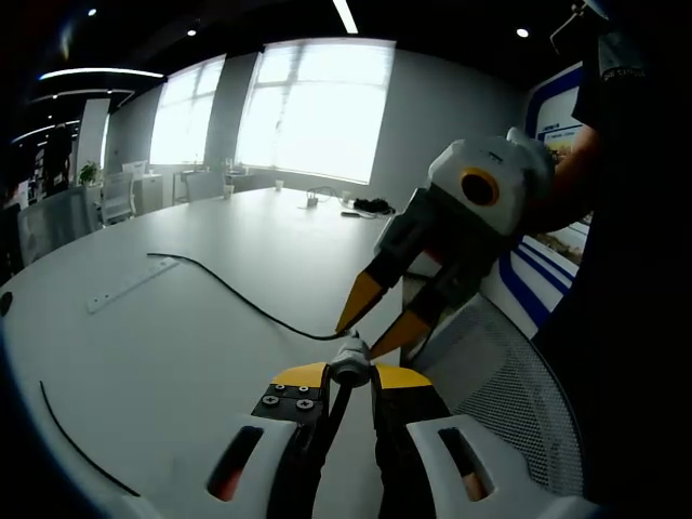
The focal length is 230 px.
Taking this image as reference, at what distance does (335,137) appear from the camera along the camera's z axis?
2268 mm

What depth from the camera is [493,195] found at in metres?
0.116

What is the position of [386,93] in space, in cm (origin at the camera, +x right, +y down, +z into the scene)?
(37.5, -173.2, 186.7)

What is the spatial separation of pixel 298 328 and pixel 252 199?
47.87 inches

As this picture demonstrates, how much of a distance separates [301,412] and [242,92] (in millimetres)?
3586

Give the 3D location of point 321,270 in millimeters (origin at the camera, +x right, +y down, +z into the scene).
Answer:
(-77, 23, 618)

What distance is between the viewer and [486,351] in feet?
0.797

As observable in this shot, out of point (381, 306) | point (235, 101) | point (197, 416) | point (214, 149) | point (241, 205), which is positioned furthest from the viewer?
point (214, 149)

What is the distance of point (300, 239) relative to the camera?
80.9 centimetres

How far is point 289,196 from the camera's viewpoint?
1654mm

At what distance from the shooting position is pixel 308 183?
8.078 feet

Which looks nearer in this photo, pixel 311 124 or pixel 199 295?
pixel 199 295

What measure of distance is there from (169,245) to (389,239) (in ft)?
2.325

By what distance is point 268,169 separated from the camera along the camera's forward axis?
2540 mm

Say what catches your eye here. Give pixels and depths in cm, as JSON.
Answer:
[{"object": "gland", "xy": [348, 357], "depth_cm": 10.9}]

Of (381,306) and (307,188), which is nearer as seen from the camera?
(381,306)

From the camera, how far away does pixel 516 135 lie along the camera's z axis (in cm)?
11.4

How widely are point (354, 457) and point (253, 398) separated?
0.479ft
